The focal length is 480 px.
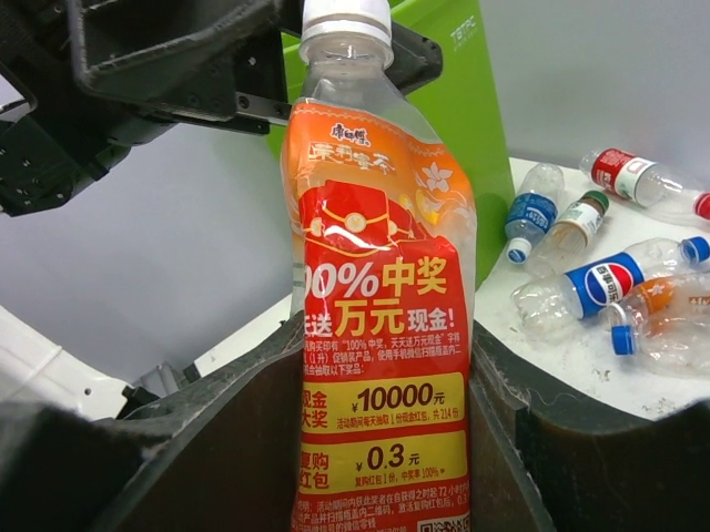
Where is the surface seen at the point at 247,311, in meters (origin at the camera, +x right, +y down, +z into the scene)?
(-0.190, 0.083, 0.882)

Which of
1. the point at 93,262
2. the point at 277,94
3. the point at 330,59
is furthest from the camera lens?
the point at 93,262

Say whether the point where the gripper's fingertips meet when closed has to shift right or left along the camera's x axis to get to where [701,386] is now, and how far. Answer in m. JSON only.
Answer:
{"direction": "right", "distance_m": 0.319}

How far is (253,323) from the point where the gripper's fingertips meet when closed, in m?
0.713

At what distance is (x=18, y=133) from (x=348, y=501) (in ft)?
0.922

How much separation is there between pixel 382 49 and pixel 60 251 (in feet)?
2.304

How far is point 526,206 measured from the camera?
675mm

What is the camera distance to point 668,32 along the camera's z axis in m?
0.565

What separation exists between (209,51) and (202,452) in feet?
0.428

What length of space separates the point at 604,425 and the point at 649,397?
0.464 m

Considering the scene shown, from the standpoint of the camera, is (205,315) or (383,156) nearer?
(383,156)

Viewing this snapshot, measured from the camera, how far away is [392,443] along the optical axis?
0.324ft

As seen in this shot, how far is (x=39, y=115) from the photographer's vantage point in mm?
271

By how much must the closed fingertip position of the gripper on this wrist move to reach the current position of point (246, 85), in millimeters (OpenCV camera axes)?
(-61, -104, 85)

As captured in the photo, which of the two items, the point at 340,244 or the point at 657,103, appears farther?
the point at 657,103

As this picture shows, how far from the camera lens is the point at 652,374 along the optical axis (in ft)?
1.505

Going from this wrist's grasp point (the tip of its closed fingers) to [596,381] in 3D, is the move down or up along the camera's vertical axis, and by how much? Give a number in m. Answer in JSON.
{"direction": "down", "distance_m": 0.102}

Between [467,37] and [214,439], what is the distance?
60.4cm

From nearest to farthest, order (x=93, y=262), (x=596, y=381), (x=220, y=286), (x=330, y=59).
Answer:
(x=330, y=59), (x=596, y=381), (x=93, y=262), (x=220, y=286)

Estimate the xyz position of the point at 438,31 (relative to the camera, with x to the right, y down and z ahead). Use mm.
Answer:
(92, -256, 516)

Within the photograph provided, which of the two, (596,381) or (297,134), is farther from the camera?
(596,381)

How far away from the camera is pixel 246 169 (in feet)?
2.619

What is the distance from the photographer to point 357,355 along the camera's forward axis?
3.98 inches

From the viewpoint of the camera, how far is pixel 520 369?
0.096 metres

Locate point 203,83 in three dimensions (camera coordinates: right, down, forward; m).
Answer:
(-0.060, -0.073, 0.196)

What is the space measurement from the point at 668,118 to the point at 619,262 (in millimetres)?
265

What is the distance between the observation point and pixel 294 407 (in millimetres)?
107
